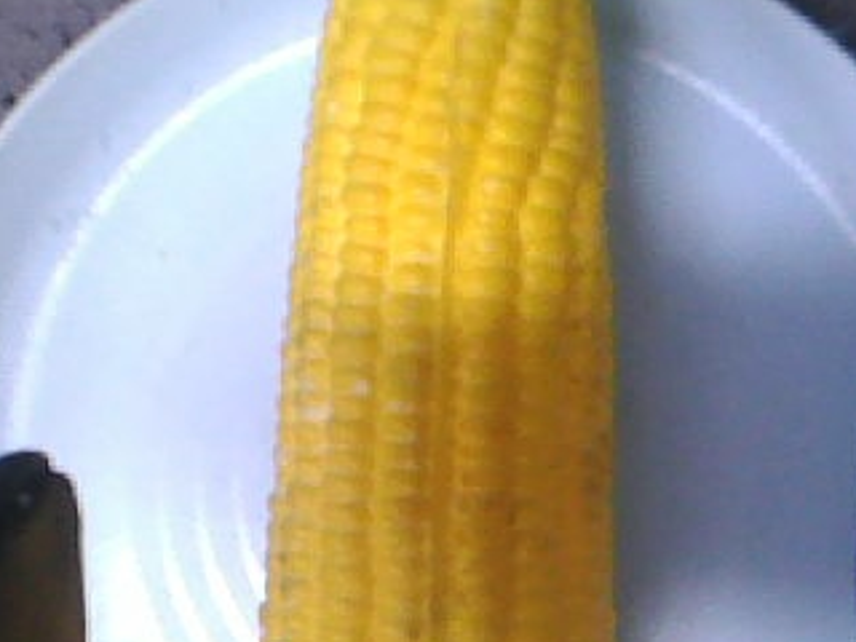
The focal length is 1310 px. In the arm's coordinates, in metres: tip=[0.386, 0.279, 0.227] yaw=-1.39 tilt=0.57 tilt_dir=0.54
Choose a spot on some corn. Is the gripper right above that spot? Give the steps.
Corn: pixel (437, 621)
Spot straight below the gripper: (591, 490)
Error right in the picture ≈ -0.019 m
Error up in the picture ≈ -0.016 m
Picture right, in the arm's axes = (cos(yaw), sin(yaw)) = (cos(-1.39), sin(-1.39)) = (0.180, -0.984)
Picture up, in the arm's axes = (-sin(yaw), cos(yaw)) = (0.984, 0.180)
Move = error right × picture right + error up × picture up = -0.019 × (0.180, -0.984) + (-0.016) × (0.984, 0.180) = (-0.019, 0.016) m
Goal = tip + move = (0.386, 0.279) + (-0.019, 0.016) = (0.367, 0.295) m
Length of the move = √((-0.019)² + 0.016²) = 0.025 m
Lined up (within 0.02 m)? 0.025 ≥ 0.02, so no
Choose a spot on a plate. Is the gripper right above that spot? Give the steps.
Plate: pixel (92, 322)
Spot straight below the gripper: (591, 490)
Error right in the picture ≈ -0.091 m
Error up in the picture ≈ 0.028 m
Picture right, in the arm's axes = (cos(yaw), sin(yaw)) = (cos(-1.39), sin(-1.39)) = (0.180, -0.984)
Picture up, in the arm's axes = (-sin(yaw), cos(yaw)) = (0.984, 0.180)
Move = error right × picture right + error up × picture up = -0.091 × (0.180, -0.984) + 0.028 × (0.984, 0.180) = (0.011, 0.095) m
Goal = tip + move = (0.386, 0.279) + (0.011, 0.095) = (0.397, 0.374) m
Length of the move = √(0.011² + 0.095²) = 0.096 m
Lined up (within 0.02 m)? 0.096 ≥ 0.02, so no
